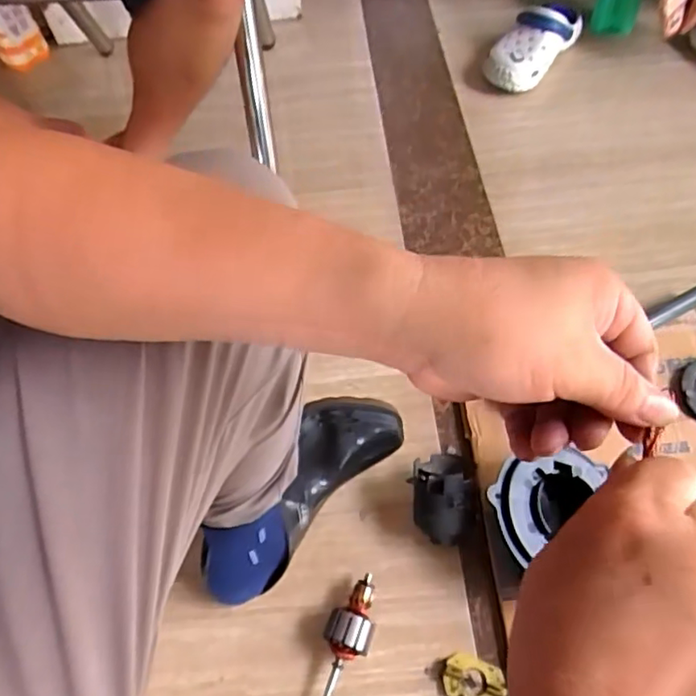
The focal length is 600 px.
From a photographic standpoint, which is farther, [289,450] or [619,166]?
[619,166]

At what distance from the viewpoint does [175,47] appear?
0.737 meters

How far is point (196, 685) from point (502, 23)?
4.665ft

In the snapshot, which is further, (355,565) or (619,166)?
(619,166)

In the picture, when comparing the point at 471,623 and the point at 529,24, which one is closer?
the point at 471,623

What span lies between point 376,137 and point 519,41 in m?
0.353

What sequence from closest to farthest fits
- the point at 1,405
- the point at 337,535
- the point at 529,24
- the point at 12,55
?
the point at 1,405, the point at 337,535, the point at 529,24, the point at 12,55

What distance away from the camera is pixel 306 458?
2.291 ft

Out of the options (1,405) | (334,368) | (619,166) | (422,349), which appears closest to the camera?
(422,349)

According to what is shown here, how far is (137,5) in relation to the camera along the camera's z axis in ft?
2.271

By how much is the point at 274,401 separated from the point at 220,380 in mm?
71

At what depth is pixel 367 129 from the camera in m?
1.153

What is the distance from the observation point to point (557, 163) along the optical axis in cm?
106.9

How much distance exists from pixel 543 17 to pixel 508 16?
208 millimetres

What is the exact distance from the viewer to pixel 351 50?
1292 millimetres

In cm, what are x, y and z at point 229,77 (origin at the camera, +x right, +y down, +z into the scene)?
(-21.9, -50.0, 110.3)

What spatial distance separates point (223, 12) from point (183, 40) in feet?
0.283

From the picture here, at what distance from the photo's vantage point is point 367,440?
0.707 meters

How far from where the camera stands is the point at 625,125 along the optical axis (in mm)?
1100

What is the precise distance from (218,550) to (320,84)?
99.1cm

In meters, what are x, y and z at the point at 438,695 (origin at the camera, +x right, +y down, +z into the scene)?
(0.092, 0.352, 0.607)

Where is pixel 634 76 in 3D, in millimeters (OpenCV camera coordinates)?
(584, -552, 1198)

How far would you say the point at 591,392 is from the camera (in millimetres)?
229
